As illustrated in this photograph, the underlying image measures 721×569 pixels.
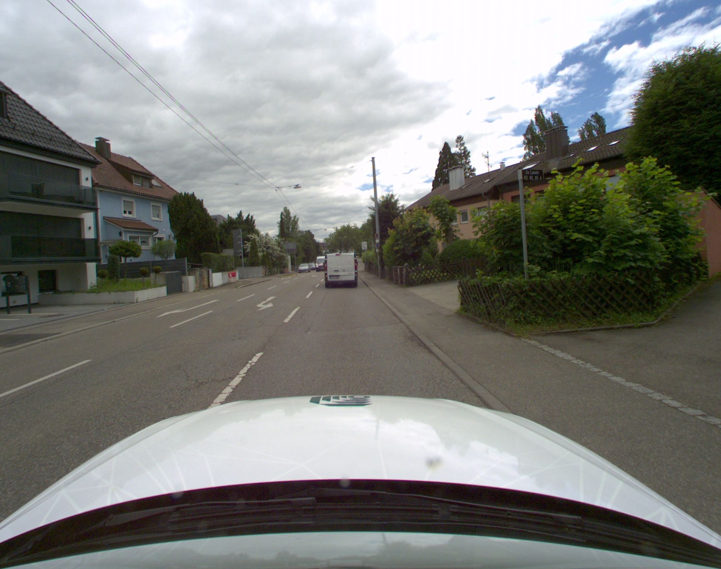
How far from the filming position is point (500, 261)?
316 inches

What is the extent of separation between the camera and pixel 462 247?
68.8 feet

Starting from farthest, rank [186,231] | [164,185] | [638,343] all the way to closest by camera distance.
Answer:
[164,185], [186,231], [638,343]

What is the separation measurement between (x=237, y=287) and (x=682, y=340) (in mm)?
23394

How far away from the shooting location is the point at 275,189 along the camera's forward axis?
25997 millimetres

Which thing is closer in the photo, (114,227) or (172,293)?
(172,293)

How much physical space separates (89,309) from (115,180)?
17.4 m

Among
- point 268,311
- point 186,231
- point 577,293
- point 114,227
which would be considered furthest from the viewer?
point 186,231

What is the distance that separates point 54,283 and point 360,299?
1662 centimetres

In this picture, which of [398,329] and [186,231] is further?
[186,231]

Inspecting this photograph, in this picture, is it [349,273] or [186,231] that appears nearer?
[349,273]

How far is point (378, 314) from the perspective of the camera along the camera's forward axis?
10.4 m

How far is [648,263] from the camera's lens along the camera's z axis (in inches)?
296

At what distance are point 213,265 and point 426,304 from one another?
1867cm

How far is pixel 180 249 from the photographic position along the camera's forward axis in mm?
28214

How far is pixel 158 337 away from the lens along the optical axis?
7933mm

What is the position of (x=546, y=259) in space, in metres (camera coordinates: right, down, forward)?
(3.87, -0.54, 8.02)

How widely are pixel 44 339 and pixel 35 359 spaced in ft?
7.86

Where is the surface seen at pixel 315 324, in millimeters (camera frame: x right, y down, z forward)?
(-1104, 929, 8909)

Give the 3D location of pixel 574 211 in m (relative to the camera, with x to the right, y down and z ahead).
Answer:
(4.48, -1.54, 8.03)

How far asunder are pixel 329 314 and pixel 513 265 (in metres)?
4.95

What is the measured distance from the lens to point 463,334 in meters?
7.19

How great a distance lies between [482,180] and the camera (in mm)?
33804
